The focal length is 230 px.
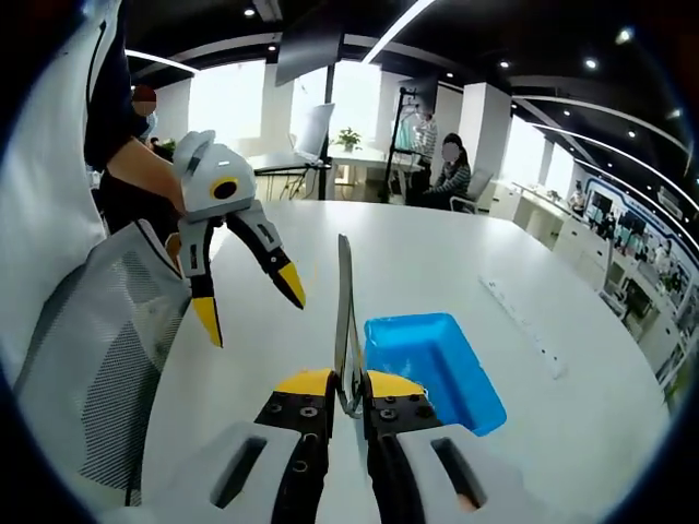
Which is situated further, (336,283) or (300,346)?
(336,283)

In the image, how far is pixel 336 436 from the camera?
7.37 inches

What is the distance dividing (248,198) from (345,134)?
316.1 centimetres

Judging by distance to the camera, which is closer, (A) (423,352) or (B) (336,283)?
(A) (423,352)

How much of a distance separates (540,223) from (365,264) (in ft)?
10.706

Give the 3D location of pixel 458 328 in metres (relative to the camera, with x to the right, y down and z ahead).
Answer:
(0.136, 0.077, 0.263)

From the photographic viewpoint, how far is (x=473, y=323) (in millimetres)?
344

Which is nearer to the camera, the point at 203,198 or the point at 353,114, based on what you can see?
the point at 203,198

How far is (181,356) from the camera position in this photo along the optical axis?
0.226 metres

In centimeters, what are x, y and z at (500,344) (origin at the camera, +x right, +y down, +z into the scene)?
(24.5, 12.7, 30.5)

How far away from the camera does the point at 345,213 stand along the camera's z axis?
69.6 centimetres

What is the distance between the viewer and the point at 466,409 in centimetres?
21.0

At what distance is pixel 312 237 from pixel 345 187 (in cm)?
321.5

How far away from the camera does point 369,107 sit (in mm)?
3466

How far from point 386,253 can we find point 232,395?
1.341 feet

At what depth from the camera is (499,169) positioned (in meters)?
3.451

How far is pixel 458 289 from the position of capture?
0.421 meters

